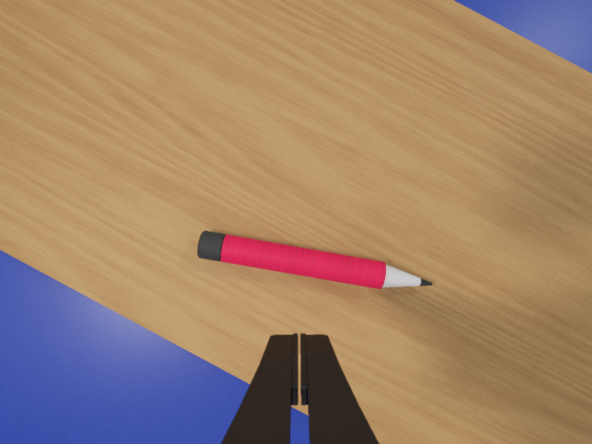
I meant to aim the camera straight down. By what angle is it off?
5 degrees
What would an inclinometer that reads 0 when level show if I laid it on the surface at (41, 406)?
0 degrees
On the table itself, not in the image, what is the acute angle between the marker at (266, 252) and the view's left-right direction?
10 degrees
